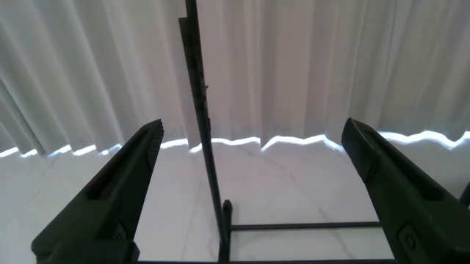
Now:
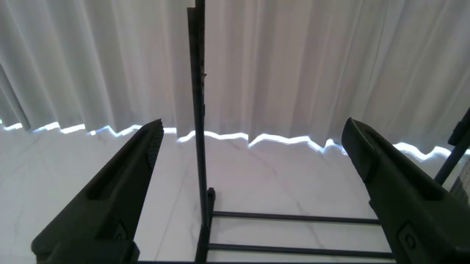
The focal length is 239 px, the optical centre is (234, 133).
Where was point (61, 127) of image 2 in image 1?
[73, 149]
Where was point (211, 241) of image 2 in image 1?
[231, 258]
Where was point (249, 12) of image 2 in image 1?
[248, 13]
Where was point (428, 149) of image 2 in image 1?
[457, 136]
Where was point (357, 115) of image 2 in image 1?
[374, 108]
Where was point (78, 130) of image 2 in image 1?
[90, 151]
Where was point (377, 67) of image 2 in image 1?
[392, 54]
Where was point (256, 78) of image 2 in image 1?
[263, 80]
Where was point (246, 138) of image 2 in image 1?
[258, 142]
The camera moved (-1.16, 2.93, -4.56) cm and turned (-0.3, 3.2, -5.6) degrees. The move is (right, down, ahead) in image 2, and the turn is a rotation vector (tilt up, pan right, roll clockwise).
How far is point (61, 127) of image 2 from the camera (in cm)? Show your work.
Match in image 1: (73, 149)
Lens distortion: small
Corrected for the turn = (73, 149) rotated by (0.3, -3.2, 5.6) degrees = (52, 131)
Disparity in x = 52 - 61 = -9 px, too small to triangulate
Depth by eye ≈ 140.6 cm
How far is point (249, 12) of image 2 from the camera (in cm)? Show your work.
Match in image 1: (248, 13)
Lens distortion: small
Corrected for the turn = (248, 13) rotated by (0.3, -3.2, 5.6) degrees = (246, 13)
Disparity in x = 246 - 249 = -3 px, too small to triangulate
Depth by eye ≈ 110.0 cm
